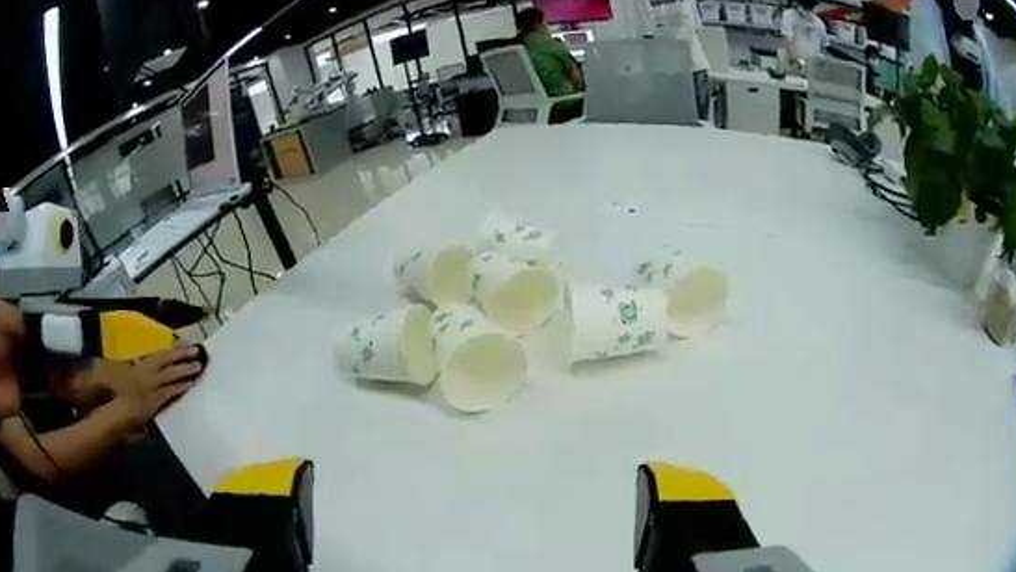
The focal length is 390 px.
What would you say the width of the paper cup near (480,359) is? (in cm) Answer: Maybe 6.8 cm.
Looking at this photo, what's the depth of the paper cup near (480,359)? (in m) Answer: 0.293 m or so.
